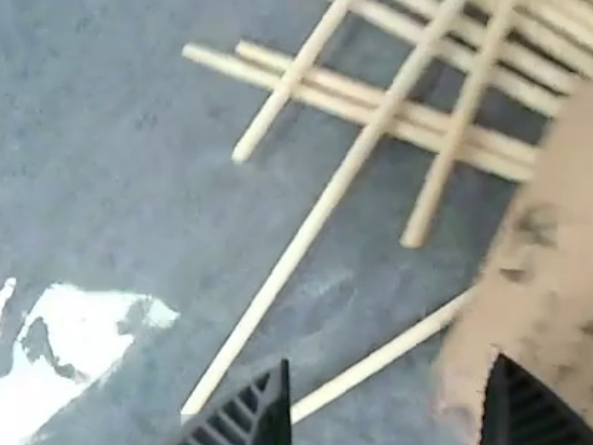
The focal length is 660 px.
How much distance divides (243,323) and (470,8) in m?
0.132

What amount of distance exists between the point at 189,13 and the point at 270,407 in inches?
7.28

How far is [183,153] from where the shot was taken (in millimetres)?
255

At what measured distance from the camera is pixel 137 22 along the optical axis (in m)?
0.267

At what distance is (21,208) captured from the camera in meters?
0.278

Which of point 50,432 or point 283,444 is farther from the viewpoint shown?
point 50,432

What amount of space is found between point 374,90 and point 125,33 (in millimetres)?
103

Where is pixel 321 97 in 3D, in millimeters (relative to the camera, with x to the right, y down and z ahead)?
(9, -43, 237)

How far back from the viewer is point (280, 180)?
0.788 ft

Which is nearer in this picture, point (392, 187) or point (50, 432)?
point (392, 187)

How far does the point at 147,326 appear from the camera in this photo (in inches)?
9.99

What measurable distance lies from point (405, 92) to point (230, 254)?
84mm

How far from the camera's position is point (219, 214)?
24.7 cm

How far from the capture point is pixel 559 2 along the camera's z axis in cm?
21.0

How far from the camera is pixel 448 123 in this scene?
0.220 m

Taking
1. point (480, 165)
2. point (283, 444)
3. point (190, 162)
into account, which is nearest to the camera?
point (283, 444)

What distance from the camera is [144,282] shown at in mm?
256

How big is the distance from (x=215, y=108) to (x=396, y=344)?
109mm

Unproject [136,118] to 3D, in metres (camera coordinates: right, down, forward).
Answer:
(-0.061, -0.039, 0.263)

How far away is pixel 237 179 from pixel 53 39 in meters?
0.100

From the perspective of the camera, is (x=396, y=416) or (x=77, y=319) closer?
(x=396, y=416)

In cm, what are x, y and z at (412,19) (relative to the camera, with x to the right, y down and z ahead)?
(3.9, -6.8, 22.8)

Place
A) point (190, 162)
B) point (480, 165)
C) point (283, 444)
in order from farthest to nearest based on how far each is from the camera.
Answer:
1. point (190, 162)
2. point (480, 165)
3. point (283, 444)
